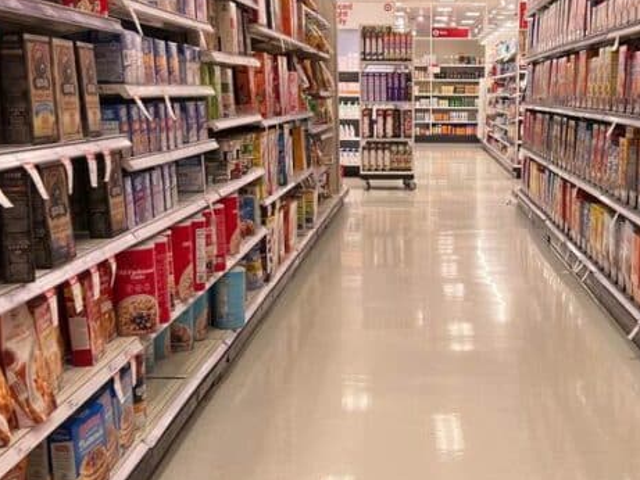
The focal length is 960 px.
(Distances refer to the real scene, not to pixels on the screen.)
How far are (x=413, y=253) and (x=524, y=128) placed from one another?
3.85m

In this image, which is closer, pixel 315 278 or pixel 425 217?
pixel 315 278

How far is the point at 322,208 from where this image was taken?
9.90m

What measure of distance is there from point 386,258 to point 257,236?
2489 mm

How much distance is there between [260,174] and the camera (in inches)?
235

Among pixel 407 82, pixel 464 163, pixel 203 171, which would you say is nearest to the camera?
pixel 203 171

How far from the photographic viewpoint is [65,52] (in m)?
2.84

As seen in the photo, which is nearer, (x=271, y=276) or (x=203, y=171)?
(x=203, y=171)

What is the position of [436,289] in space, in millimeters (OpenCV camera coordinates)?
(815, 343, 6652)

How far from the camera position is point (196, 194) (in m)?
4.48

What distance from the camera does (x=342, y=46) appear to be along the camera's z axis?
614 inches

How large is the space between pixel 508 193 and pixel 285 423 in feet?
32.6

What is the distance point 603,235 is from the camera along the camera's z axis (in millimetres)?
5900

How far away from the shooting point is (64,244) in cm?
273

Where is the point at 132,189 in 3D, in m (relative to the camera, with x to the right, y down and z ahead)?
(-0.65, -0.17, 3.48)

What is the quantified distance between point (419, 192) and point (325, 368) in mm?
8989

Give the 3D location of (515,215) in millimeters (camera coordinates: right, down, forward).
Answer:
(2228, -278, 10811)

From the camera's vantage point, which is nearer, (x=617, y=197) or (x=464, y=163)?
(x=617, y=197)

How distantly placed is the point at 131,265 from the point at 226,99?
2.11 meters

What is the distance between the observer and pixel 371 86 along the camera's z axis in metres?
13.4

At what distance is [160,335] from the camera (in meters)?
4.18

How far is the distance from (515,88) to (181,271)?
11.8m

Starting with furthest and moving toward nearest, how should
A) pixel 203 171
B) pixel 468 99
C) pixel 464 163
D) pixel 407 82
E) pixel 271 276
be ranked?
pixel 468 99, pixel 464 163, pixel 407 82, pixel 271 276, pixel 203 171
